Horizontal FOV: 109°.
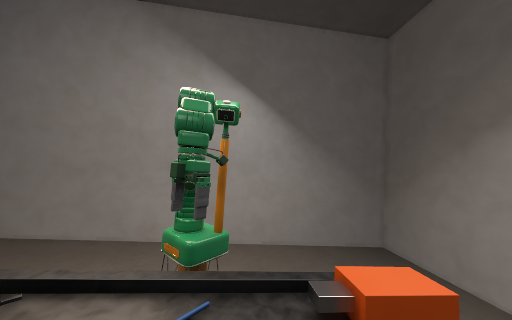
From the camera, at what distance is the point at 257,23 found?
3363 mm

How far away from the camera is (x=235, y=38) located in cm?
330.3

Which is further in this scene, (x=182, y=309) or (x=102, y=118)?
(x=102, y=118)

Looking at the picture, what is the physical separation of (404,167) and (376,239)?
1392mm

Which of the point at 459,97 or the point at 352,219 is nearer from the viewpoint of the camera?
the point at 459,97

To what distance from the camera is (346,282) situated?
20.53 inches

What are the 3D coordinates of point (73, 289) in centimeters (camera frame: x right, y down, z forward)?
(-51.3, 36.4, 52.0)

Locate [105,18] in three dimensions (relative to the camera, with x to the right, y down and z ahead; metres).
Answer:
(-2.502, -2.352, 3.078)

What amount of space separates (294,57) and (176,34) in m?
2.11

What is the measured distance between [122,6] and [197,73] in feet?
5.42

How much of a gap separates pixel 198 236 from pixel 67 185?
10.606ft

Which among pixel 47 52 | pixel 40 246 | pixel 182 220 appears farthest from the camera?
pixel 47 52

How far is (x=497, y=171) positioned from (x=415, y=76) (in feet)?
5.88

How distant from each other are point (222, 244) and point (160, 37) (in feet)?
11.88

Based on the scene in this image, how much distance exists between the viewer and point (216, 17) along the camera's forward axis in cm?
328.5

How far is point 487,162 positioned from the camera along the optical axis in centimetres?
206.7

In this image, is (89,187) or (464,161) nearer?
(464,161)

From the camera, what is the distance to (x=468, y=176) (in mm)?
2226

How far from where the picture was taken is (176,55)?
3.17 meters

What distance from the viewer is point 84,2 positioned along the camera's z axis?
3055mm

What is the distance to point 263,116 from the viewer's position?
328.2 centimetres

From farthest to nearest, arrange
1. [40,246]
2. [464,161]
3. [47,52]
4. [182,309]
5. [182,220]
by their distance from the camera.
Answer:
1. [47,52]
2. [40,246]
3. [464,161]
4. [182,220]
5. [182,309]

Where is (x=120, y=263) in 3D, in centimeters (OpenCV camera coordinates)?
(-166.4, 127.1, 227.4)
